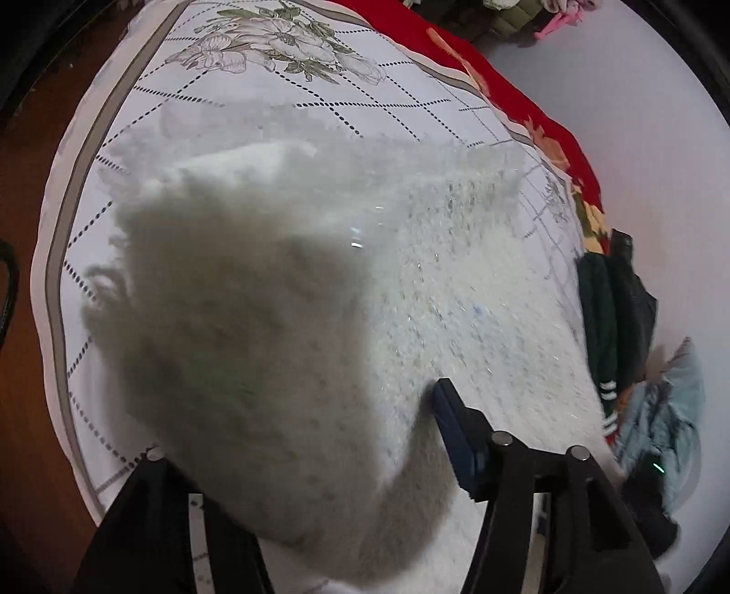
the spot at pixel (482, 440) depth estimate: 8.1 centimeters
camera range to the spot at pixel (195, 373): 7.8 centimeters
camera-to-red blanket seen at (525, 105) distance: 45.8 centimeters
